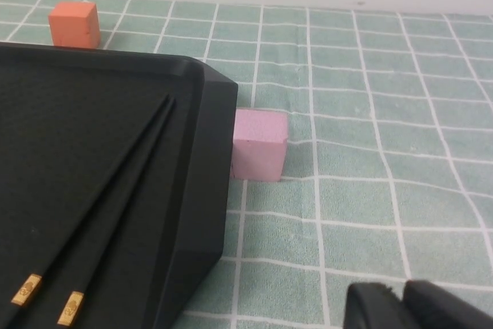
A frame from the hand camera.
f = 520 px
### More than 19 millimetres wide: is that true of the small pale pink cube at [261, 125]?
Yep

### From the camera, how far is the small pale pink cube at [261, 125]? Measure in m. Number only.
0.323

